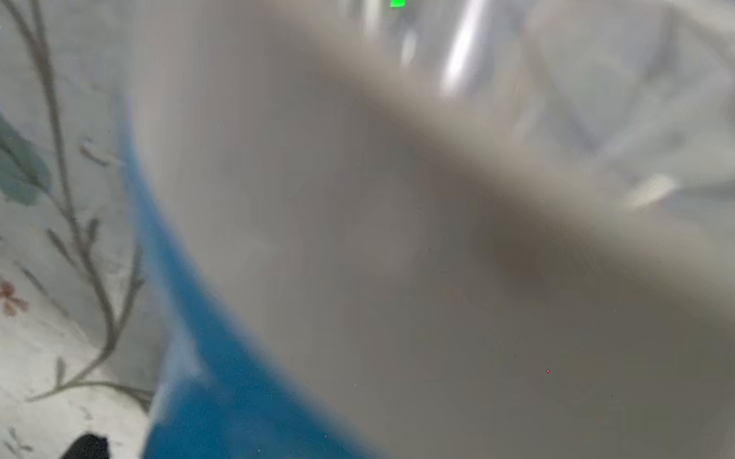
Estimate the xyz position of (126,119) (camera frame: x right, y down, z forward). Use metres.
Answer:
(-0.035, -0.015, 0.072)

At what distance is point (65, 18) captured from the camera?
6.5cm

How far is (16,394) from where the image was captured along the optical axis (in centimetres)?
12.2

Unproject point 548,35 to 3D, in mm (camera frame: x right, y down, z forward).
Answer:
(18, -19, 59)

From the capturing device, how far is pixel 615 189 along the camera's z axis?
0.07 m

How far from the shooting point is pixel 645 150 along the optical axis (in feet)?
0.21

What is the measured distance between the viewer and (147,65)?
6.6cm

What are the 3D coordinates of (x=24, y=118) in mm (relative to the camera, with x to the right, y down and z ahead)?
(-53, -16, 75)

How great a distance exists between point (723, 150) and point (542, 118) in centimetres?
1.7

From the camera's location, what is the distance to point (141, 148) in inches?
2.83

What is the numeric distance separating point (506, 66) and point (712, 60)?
1.8cm

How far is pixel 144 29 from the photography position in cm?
6.4

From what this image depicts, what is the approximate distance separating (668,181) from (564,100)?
0.01 m

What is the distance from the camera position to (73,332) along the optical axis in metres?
0.10

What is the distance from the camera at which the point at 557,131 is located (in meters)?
0.06
